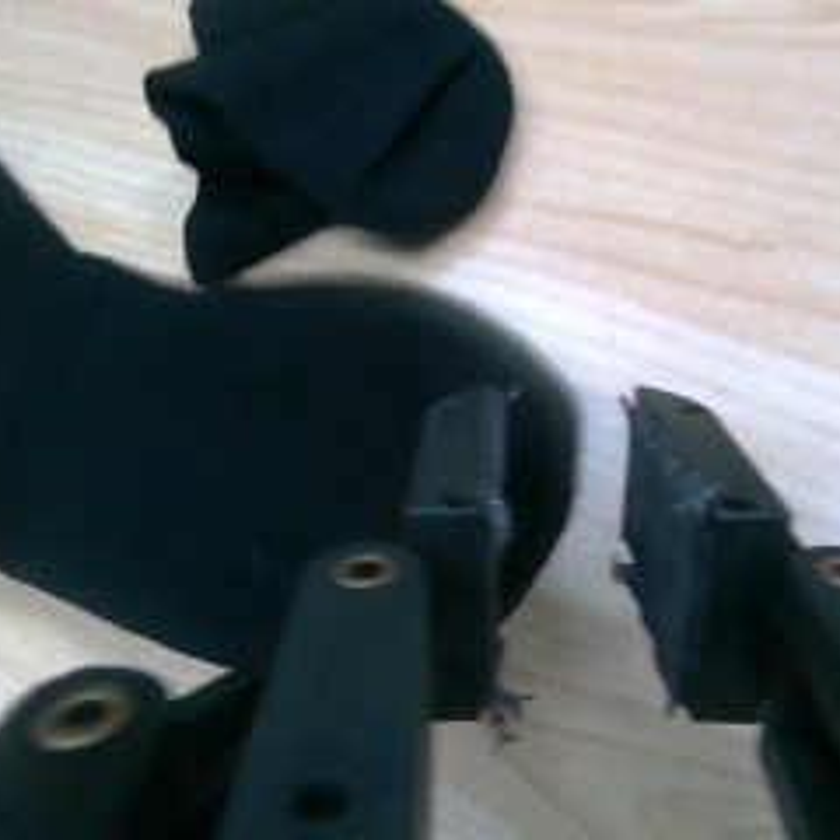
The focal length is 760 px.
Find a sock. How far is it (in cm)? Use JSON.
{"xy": [334, 113], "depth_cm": 19.6}
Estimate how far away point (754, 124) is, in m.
0.211
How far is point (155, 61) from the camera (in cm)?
26.0
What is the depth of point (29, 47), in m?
0.274
